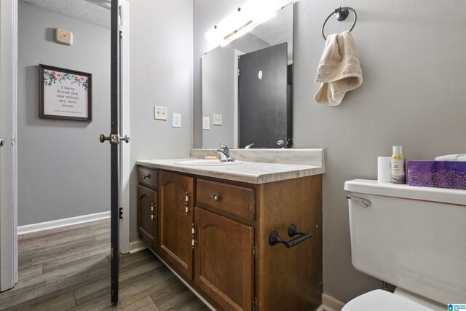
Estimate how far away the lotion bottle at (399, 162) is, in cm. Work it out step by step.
Endpoints: (398, 145), (398, 183)
Real size: about 14.6 cm
Size in pixels = 183 - 145 = 38 px
Focal length: about 220 px
Distance from the camera = focal length * real size / size in pixels = 220 * 14.6 / 38 = 84.5 cm
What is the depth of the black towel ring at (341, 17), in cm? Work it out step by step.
Endpoints: (321, 27), (357, 15)
Real size: about 18.0 cm
Size in pixels = sqrt((357 - 321)^2 + (27 - 15)^2) = 38 px
Distance from the camera = focal length * real size / size in pixels = 220 * 18.0 / 38 = 104.2 cm
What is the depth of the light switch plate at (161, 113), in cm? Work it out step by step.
Endpoints: (160, 106), (160, 120)
Real size: about 12.2 cm
Size in pixels = 120 - 106 = 14 px
Distance from the camera = focal length * real size / size in pixels = 220 * 12.2 / 14 = 191.7 cm
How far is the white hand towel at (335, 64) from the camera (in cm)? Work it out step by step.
Endpoints: (342, 31), (338, 105)
Real size: about 33.2 cm
Size in pixels = sqrt((342 - 338)^2 + (105 - 31)^2) = 74 px
Distance from the camera = focal length * real size / size in pixels = 220 * 33.2 / 74 = 98.7 cm
